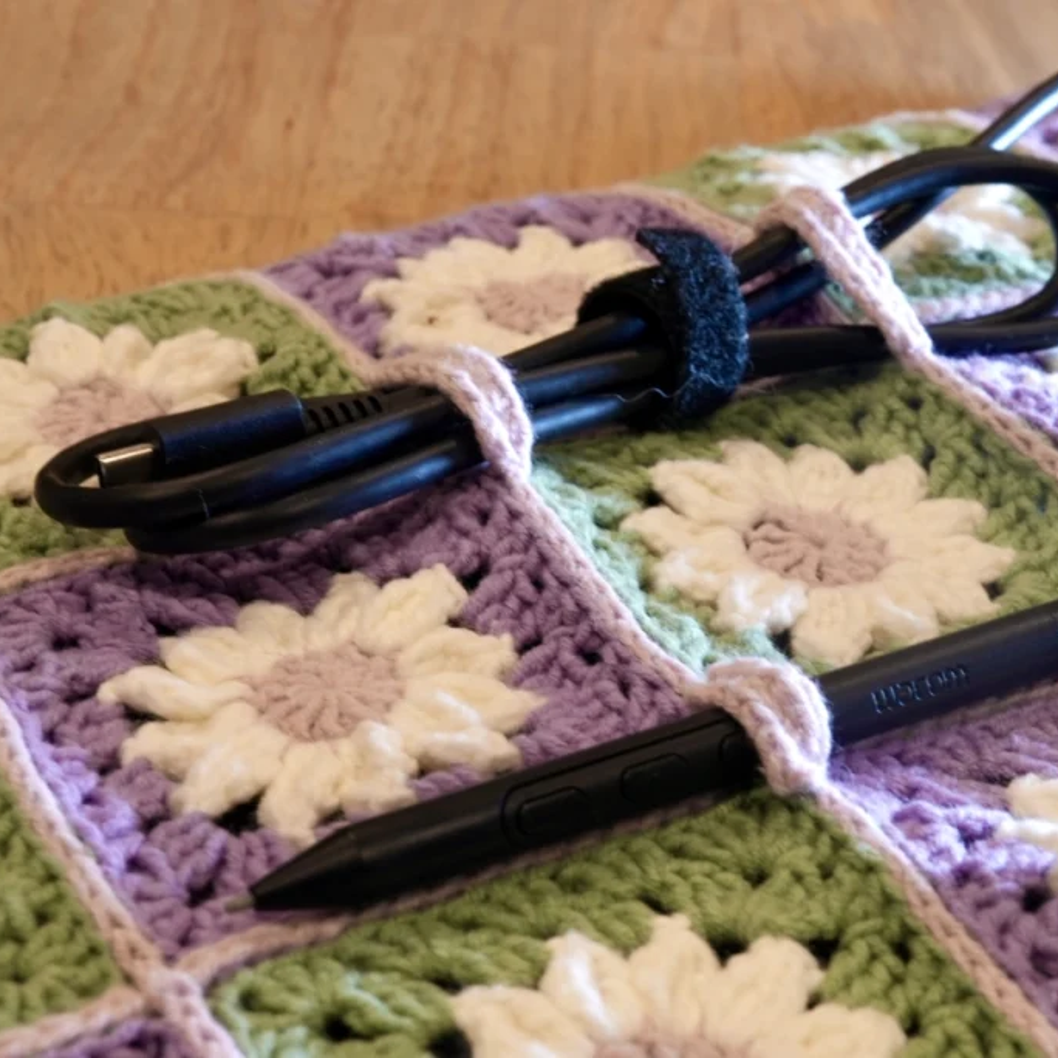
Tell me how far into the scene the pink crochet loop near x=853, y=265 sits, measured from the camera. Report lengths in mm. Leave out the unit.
362
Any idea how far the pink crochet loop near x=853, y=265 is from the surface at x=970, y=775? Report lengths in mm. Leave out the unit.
87
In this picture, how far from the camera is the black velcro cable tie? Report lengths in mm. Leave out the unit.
339
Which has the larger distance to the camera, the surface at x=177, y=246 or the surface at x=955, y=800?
surface at x=177, y=246
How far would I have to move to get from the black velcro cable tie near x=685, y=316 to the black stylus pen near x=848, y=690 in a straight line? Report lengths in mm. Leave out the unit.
64
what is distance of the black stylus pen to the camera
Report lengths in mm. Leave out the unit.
301
